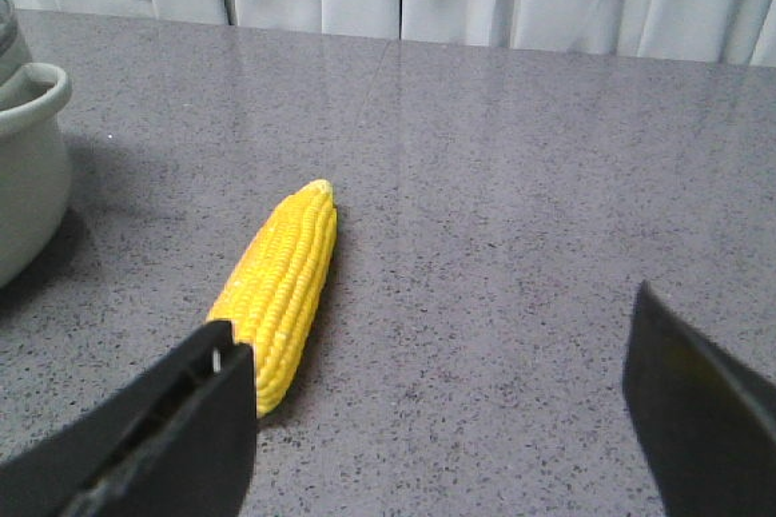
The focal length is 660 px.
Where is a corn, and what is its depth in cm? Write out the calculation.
Location: (271, 293)
Opposite edges: (230, 278), (315, 305)
Apparent span = √((315 − 230)² + (305 − 278)²) = 89 px
Physical span ≈ 4.7 cm
Distance = focal length × physical span / apparent span = 660 × 4.7 / 89 = 34.9 cm
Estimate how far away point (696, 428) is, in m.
0.089
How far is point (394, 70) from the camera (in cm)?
68.4
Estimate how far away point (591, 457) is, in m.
0.315
